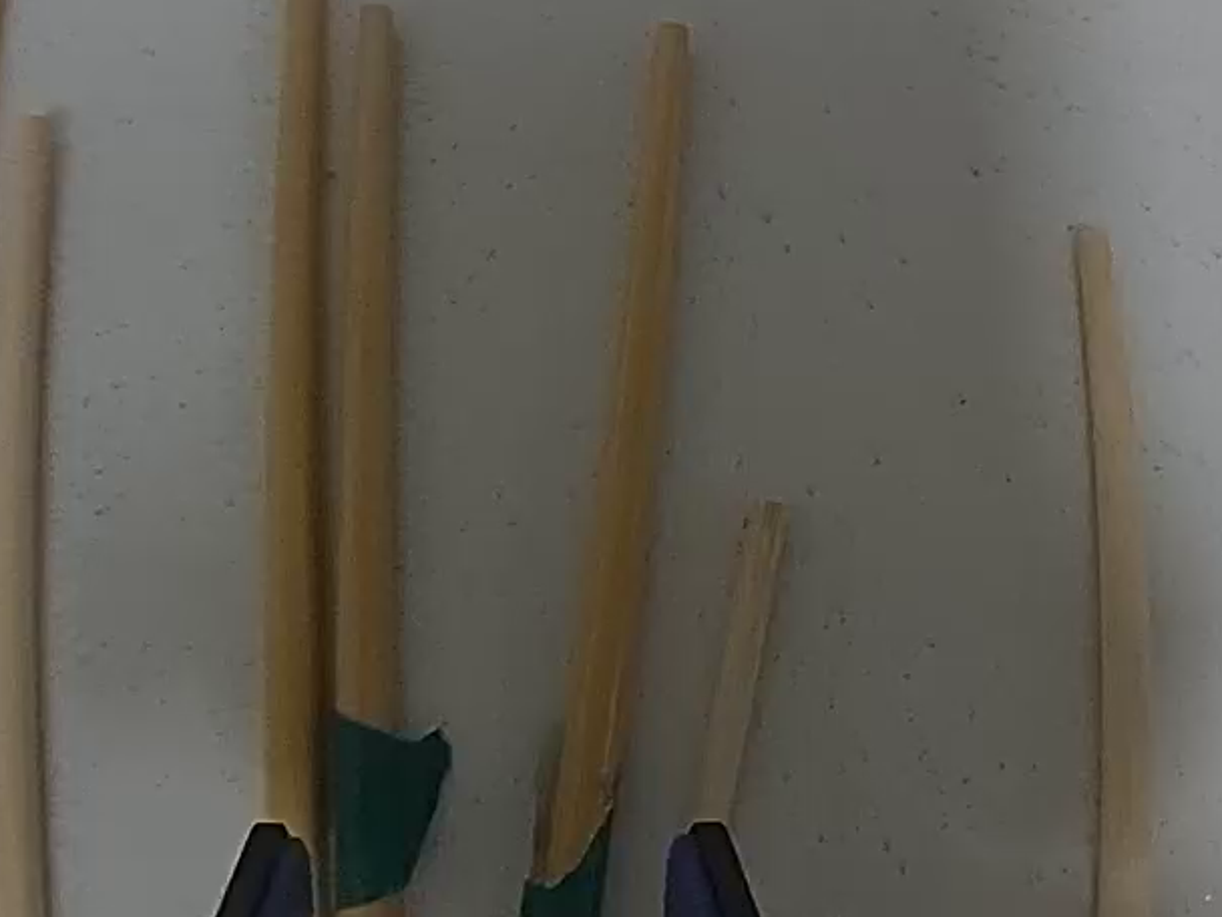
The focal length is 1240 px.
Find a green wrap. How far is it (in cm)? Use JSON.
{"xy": [370, 781], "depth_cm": 14.8}
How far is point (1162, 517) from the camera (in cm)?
13.9
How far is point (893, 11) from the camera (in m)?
0.145
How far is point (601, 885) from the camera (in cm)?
14.6
